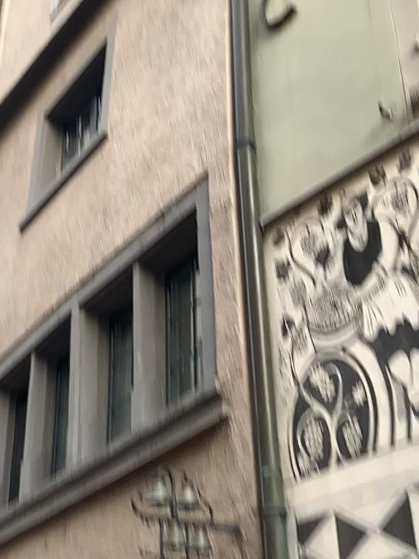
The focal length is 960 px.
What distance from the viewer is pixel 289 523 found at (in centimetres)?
429

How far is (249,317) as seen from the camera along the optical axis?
16.0 feet

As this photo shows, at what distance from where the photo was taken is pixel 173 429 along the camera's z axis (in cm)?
455

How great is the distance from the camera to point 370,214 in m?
4.47

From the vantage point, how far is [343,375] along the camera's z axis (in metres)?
4.31

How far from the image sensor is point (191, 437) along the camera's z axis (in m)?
4.57

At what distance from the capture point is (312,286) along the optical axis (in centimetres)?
464
